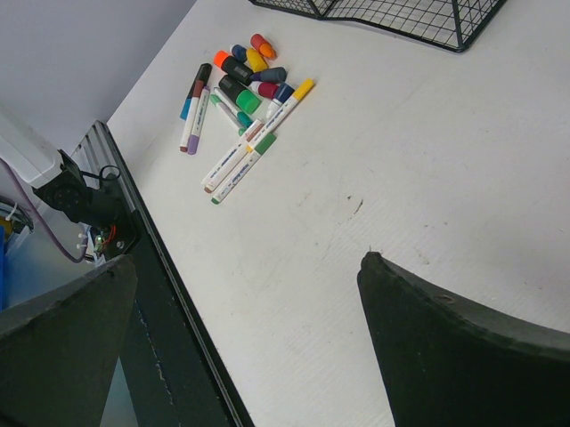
gripper advance to level with the yellow-capped marker at (308, 84): 36 centimeters
the yellow-capped marker at (308, 84) horizontal side vs hand: Right
